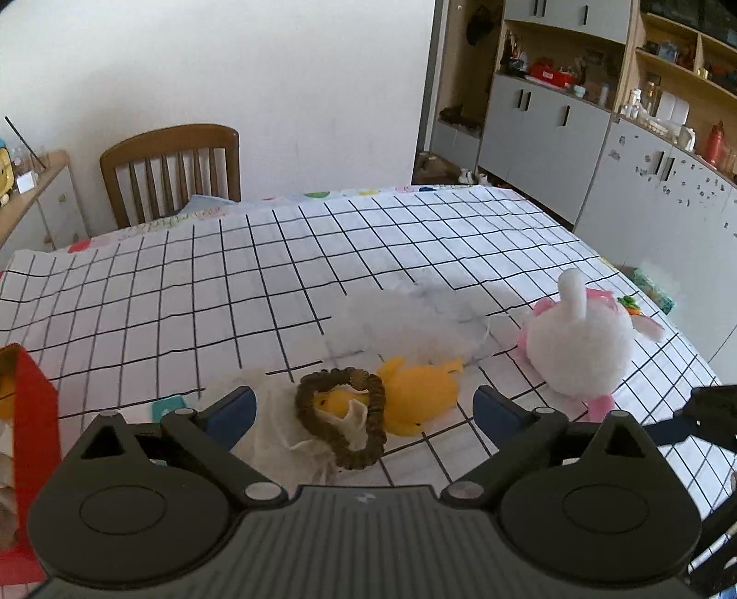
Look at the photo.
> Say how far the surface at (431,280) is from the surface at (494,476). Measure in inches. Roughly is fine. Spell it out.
Thirteen inches.
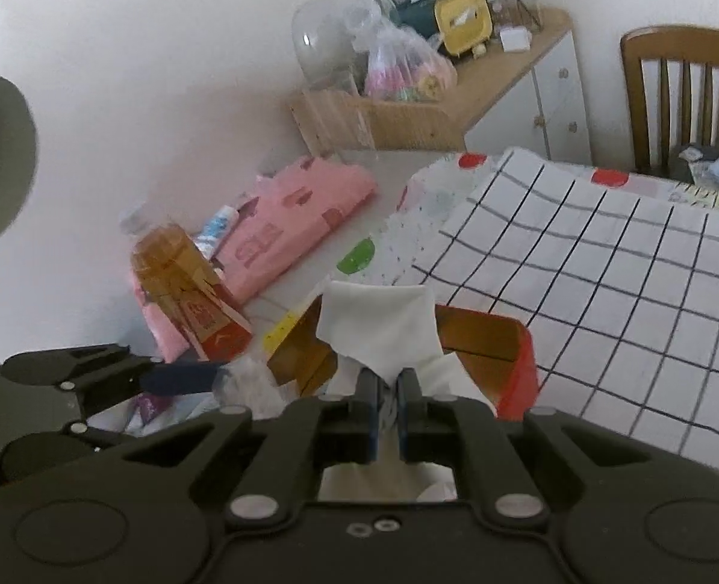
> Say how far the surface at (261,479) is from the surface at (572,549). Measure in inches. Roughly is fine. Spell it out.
Two inches.
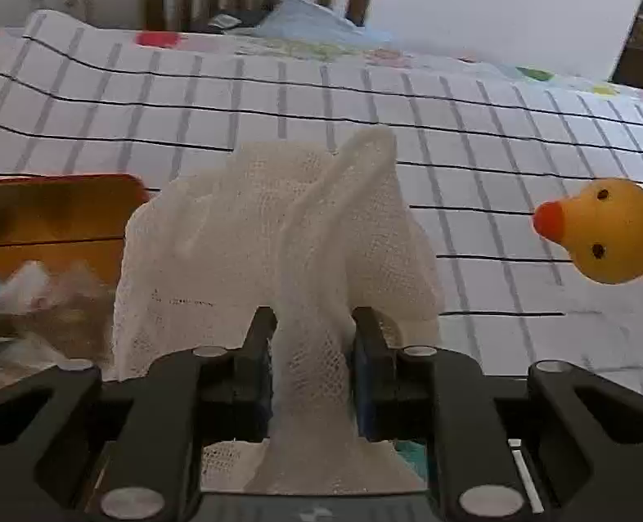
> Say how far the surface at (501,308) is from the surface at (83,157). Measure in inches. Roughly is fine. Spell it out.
Twelve inches.
